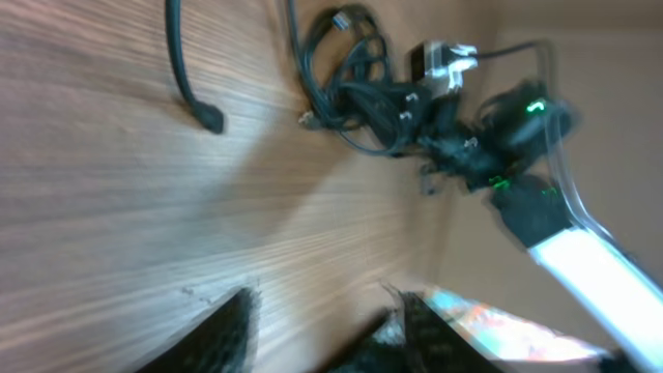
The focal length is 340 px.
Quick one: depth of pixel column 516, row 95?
The camera is 333 millimetres from pixel column 516, row 95.

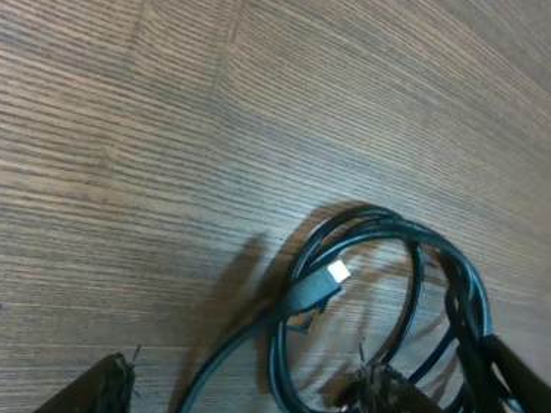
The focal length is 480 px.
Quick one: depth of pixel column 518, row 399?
The camera is 198 millimetres from pixel column 518, row 399.

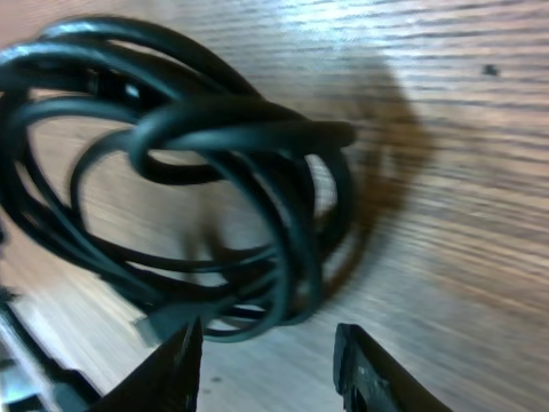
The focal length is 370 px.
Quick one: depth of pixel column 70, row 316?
The camera is 346 millimetres from pixel column 70, row 316.

